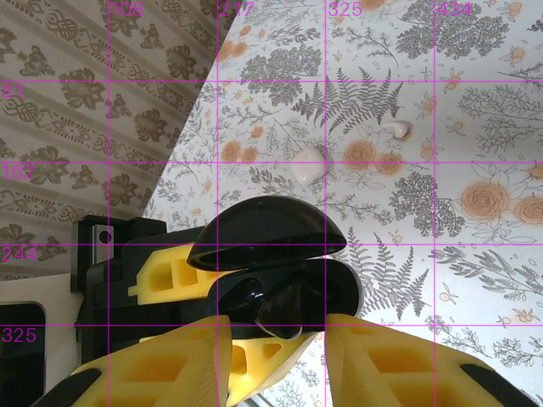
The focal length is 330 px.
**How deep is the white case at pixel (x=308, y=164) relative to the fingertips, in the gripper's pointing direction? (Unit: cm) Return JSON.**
{"estimate_cm": 34.3}

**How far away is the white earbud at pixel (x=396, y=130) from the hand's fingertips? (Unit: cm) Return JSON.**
{"estimate_cm": 35.5}

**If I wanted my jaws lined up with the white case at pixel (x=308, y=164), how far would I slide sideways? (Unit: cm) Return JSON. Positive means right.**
{"right_cm": 4.6}

